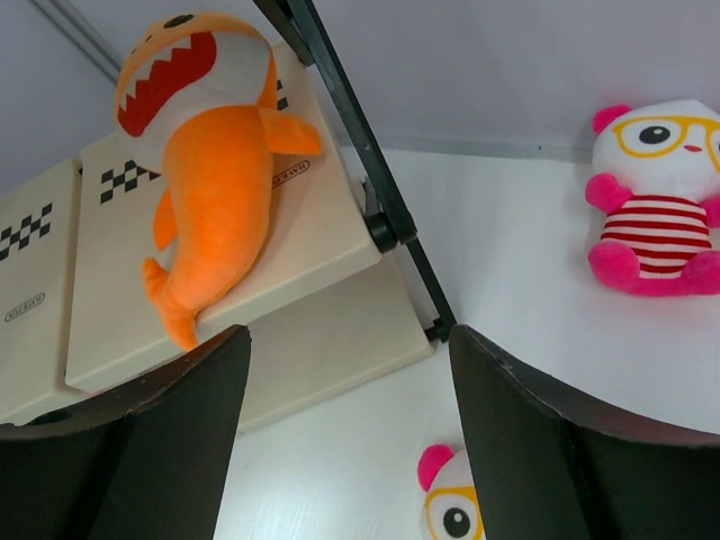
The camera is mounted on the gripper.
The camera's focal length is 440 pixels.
[request] Say the depth of the spot at pixel (594, 138). In centimeters, please. Reply in plain English.
[reply] The z-distance from the camera to the spot at pixel (594, 138) is 48.4cm.
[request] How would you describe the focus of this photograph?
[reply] The photograph is reasonably sharp, with the main objects clearly discernible.
[request] Find the depth of the shark located at (208, 158). In centimeters, please. Reply in plain English.
[reply] Along the camera's viewing axis, the shark located at (208, 158) is 25.0cm out.
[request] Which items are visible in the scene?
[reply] The scene contains an orange shark plush, two pink and white plush toys with yellow glasses, cream-coloured folding panels with a dark frame, and dark gripper fingers.
[request] Tell me the distance from the viewpoint to the spot at pixel (552, 308). In centimeters, please. Reply in plain English.
[reply] Judging by eye, the spot at pixel (552, 308) is 43.6cm from the camera.
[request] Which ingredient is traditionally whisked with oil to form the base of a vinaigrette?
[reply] Vinegar
[request] Distance of the spot at pixel (579, 208) from the lens in centimeters? Reply in plain English.
[reply] The image puts the spot at pixel (579, 208) at a depth of 47.2cm.
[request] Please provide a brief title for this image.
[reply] Plush Toys Before a Robotic Gripper
